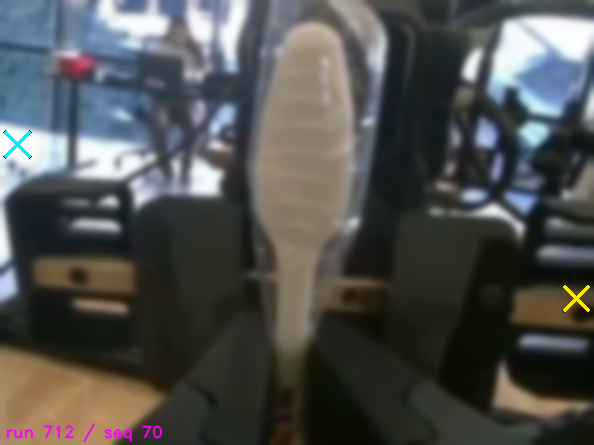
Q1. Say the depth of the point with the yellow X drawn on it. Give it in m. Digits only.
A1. 0.16

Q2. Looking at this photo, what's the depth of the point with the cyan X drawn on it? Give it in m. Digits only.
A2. 4.29

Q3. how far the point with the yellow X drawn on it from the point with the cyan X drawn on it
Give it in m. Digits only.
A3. 4.74

